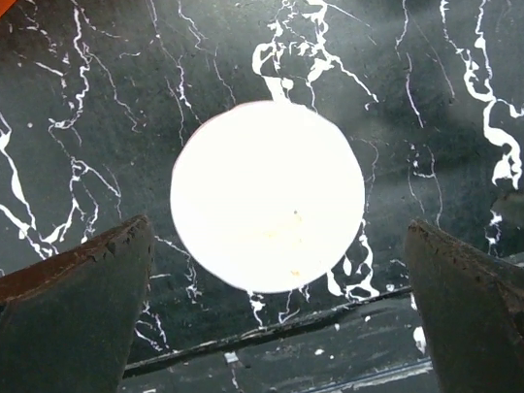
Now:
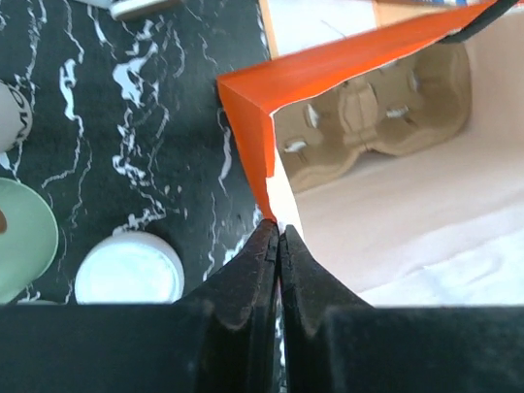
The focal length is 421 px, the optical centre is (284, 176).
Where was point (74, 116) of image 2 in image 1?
out of view
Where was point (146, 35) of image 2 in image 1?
out of view
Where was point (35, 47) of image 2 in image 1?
out of view
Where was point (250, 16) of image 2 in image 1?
out of view
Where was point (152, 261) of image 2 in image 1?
out of view
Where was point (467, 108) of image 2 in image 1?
out of view
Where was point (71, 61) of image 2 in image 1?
out of view
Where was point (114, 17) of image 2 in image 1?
out of view
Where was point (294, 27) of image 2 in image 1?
out of view
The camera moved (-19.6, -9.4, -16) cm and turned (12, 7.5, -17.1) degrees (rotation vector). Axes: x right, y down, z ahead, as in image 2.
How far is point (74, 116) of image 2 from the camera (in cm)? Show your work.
Match in image 1: out of view, so can't triangulate
Estimated depth ≈ 37.7 cm
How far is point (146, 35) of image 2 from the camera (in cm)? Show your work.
Match in image 1: out of view, so can't triangulate
Estimated depth ≈ 37.5 cm
